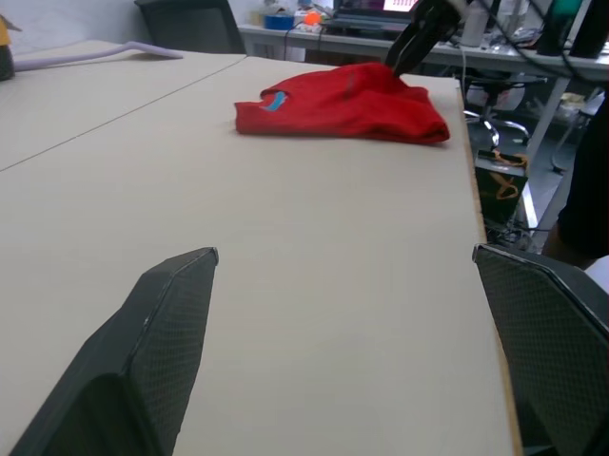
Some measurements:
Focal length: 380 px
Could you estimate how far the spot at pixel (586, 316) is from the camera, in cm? 6.2
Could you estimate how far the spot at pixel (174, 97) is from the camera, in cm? 51.3
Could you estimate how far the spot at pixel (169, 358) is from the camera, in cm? 6.8
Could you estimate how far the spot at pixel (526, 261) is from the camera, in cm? 7.8
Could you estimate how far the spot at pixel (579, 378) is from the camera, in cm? 6.3
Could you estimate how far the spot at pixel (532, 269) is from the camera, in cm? 7.6
